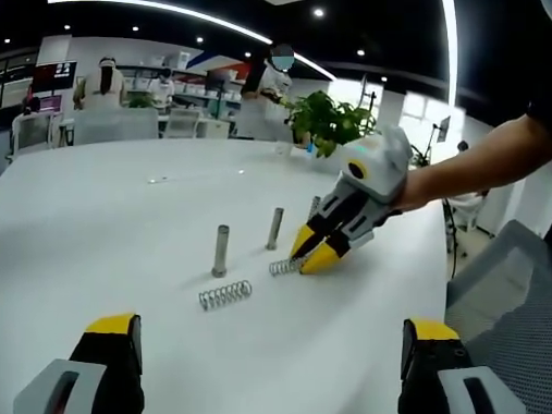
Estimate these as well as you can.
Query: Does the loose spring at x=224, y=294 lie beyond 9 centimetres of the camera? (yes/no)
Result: Yes.
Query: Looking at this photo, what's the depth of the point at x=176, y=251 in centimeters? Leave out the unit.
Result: 25.9
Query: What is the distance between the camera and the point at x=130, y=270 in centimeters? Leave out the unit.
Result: 20.4
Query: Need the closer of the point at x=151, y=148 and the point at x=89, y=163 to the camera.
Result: point at x=89, y=163
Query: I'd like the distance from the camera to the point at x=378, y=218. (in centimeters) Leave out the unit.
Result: 25.0
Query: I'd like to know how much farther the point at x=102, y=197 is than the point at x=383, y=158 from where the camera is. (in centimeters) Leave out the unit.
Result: 11.6
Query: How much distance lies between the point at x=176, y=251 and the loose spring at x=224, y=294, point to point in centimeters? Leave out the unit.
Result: 9.6
